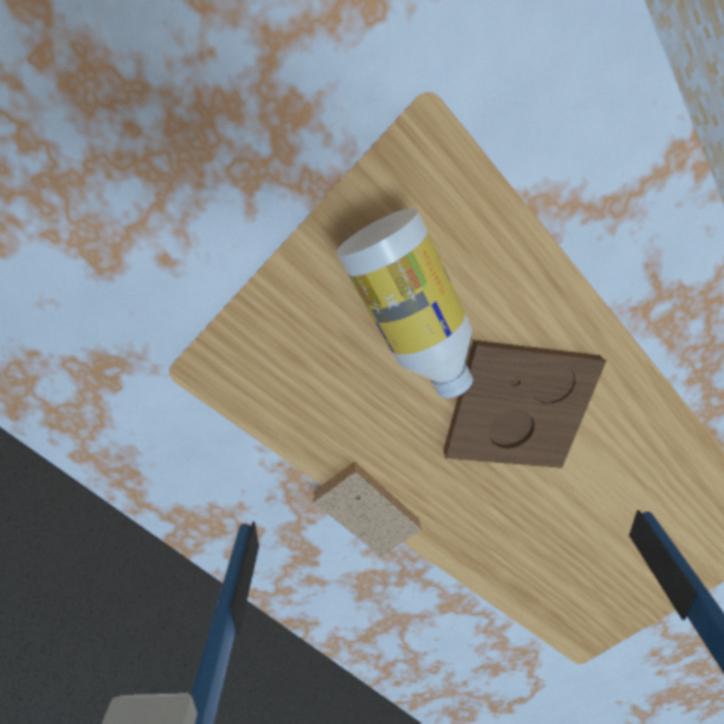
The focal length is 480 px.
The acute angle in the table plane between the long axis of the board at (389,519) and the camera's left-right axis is 49°.
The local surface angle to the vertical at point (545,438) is 90°.
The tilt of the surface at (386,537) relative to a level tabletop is 0°.
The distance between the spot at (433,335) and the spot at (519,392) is 12.6 cm.
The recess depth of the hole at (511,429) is 0.7 cm.
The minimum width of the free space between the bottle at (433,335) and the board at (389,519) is 11.0 cm.
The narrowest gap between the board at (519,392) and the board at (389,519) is 6.7 cm.
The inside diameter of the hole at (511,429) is 4.1 cm.
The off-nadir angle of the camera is 27°.
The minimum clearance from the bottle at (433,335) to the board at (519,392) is 1.2 cm.
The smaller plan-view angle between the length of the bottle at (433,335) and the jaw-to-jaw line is 64°.
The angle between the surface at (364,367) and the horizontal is 0°.
